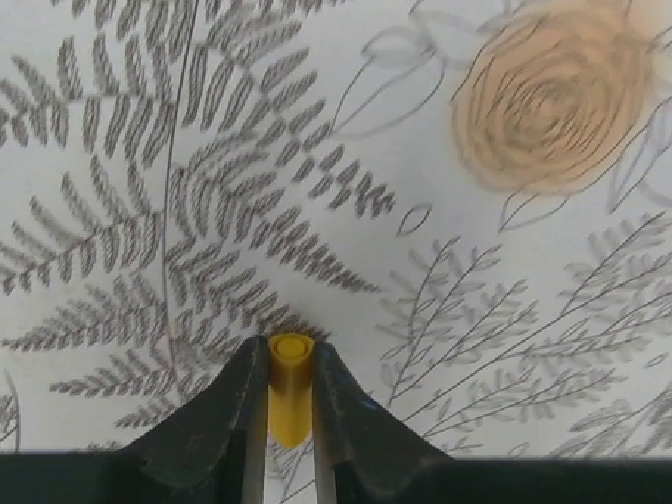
The range from the camera to point (x=133, y=360) is 6 inches.
Point (x=316, y=210) and point (x=367, y=404) differ in depth, and the closer of them is point (x=367, y=404).
Measured in 3D, the distance from point (x=367, y=404) to point (x=341, y=177) is 2 inches.
Taking point (x=75, y=164) as the reference, point (x=108, y=363) is farther away by 1 inch.
The distance between the camera and point (x=373, y=299) comes out to 6 inches.
Point (x=341, y=177) sits 5 inches from the camera.
Point (x=316, y=210) and point (x=373, y=299) sit about 1 inch from each other.
